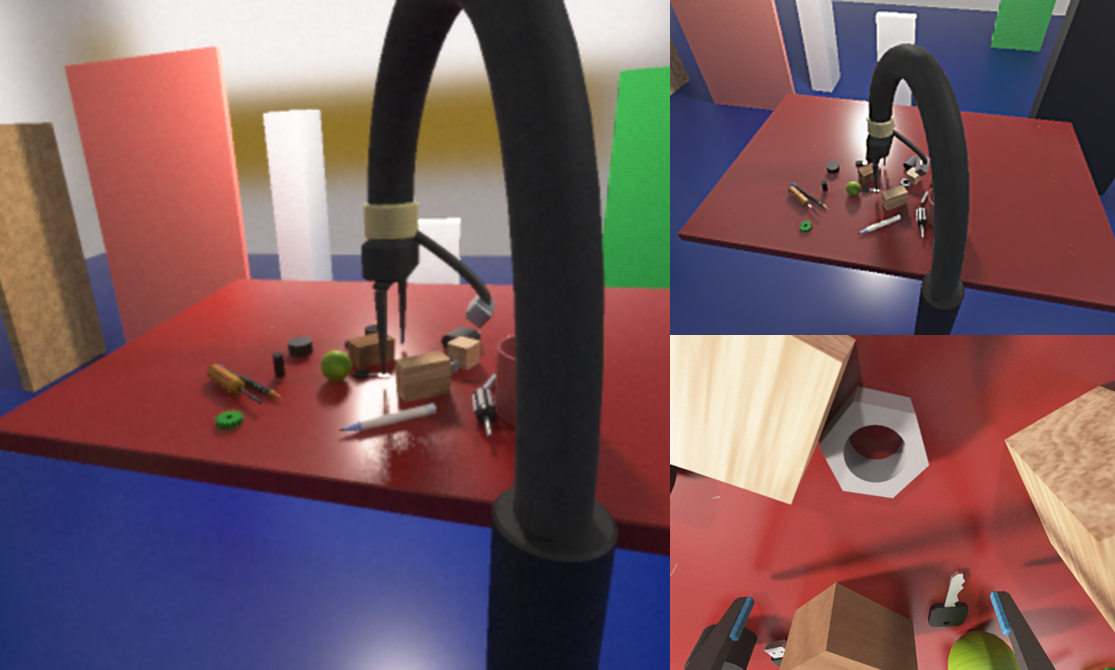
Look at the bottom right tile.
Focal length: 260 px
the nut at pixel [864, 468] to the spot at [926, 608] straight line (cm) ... 9.8
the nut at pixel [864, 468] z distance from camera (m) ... 0.078
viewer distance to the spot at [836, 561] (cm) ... 11.4
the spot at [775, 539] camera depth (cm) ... 10.4
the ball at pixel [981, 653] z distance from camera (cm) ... 13.6
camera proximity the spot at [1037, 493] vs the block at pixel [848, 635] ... spot at [1037, 493]
